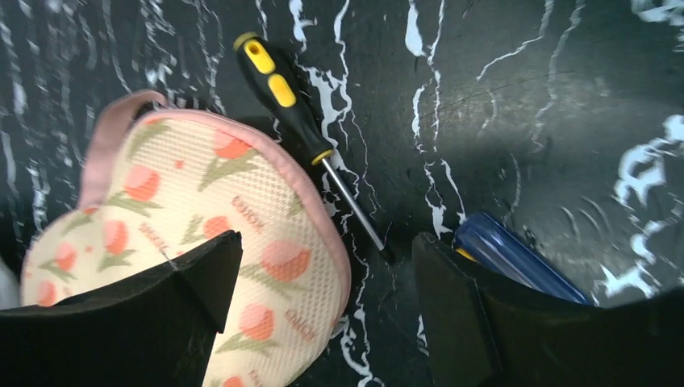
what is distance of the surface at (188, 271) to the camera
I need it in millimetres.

~96 mm

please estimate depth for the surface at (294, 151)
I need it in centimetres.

~22.1 cm

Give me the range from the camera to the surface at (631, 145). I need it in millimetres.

~156 mm

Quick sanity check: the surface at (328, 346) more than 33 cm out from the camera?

no

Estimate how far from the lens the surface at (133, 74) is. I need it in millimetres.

~266 mm

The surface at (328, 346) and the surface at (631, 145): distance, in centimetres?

~20.1 cm

